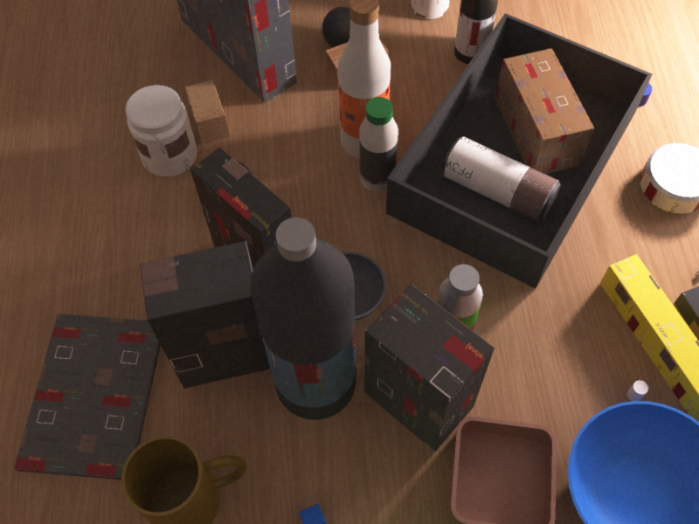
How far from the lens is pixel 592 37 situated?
3.736 ft

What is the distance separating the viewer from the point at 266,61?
103.1 cm

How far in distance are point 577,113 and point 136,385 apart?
0.593m

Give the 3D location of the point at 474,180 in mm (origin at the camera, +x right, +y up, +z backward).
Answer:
(149, 97, -979)

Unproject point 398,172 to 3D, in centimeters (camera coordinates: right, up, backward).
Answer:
(5.7, 10.3, -95.3)

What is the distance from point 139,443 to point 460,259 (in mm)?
415

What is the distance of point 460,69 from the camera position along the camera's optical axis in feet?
3.657

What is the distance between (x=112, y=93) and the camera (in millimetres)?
1103

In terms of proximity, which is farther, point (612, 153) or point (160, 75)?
point (160, 75)

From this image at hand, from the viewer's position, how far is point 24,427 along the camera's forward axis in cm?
88.0

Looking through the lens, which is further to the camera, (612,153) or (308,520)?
(612,153)

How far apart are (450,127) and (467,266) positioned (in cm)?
29.0

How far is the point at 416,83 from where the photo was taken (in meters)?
1.104

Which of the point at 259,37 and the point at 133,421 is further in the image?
the point at 259,37

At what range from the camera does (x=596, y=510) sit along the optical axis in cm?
82.0

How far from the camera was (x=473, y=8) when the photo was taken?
1.035 metres

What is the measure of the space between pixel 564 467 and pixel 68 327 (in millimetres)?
559
